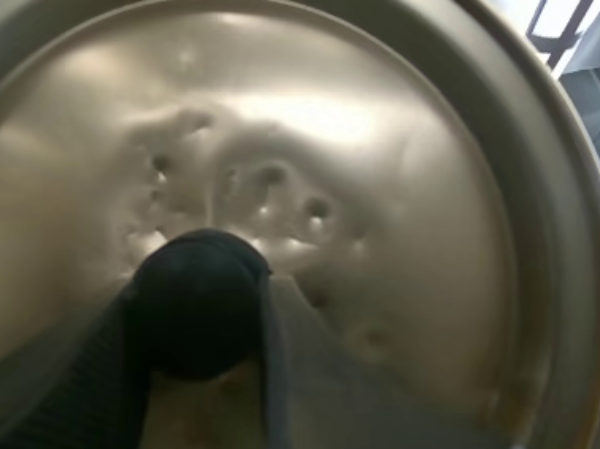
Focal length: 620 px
Estimate the distance between the camera and the spot at pixel (381,219). I need it in meters.
It's 0.142 m away.

Determine whether the spot at (394,138) is positioned at a distance of less than 0.1 m from the camera. Reply YES or NO.
NO

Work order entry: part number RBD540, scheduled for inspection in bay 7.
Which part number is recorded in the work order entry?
The recorded part number is RBD540.

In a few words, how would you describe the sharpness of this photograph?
Somewhat blurry and soft.

How far are the spot at (394,138) and the spot at pixel (381,219) from each other, in meters?
0.019 m or so.

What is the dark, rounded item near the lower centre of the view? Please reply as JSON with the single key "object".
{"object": "dark rounded part, possibly a gripper tip or a knob"}

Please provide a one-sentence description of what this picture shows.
The picture shows a close view of a round, shiny metal surface with numerous dents and a raised rim, with a dark rounded part in front of it.

Along the viewing direction, how far away is the spot at pixel (386,165), in meters?
That's 0.142 m.

